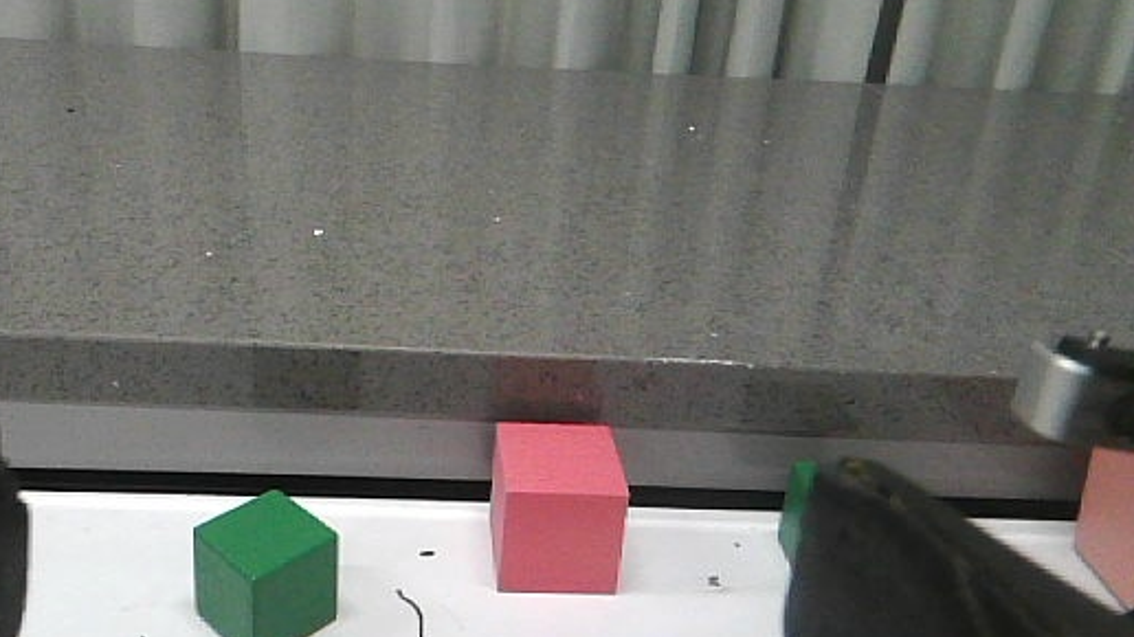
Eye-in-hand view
Width-wise, the pink cube at x=557, y=475 comes in at 2.5 inches.
The estimated depth of the pink cube at x=557, y=475 from the camera is 20.5 inches.
